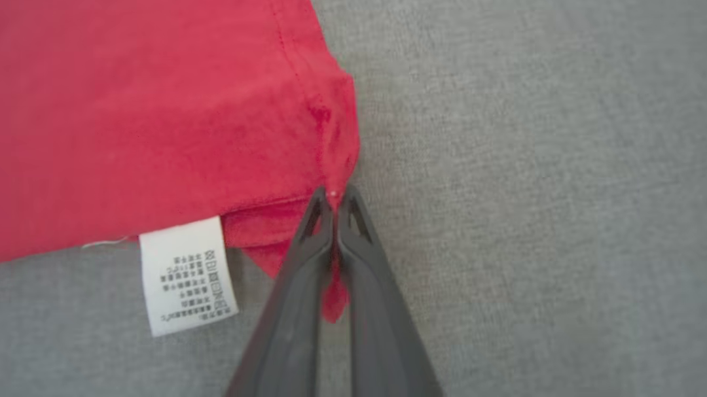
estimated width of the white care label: 2.7 centimeters
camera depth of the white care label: 10.0 centimeters
